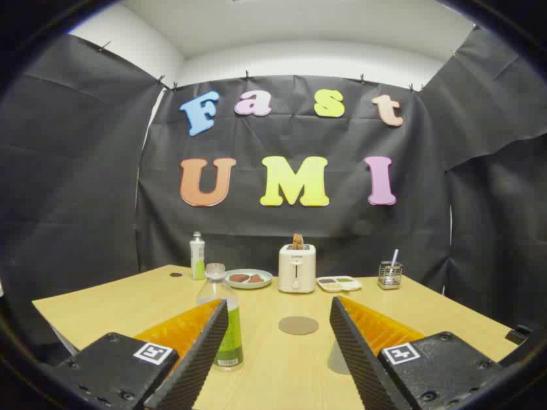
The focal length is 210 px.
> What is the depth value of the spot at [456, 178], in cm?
roughly 81.2 cm
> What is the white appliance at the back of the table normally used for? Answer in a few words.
Toasting bread
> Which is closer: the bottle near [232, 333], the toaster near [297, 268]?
the bottle
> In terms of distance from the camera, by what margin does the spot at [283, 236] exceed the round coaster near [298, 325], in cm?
roughly 56.3 cm
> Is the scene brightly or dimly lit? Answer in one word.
Brightly
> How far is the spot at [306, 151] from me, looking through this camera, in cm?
roughly 102.6 cm
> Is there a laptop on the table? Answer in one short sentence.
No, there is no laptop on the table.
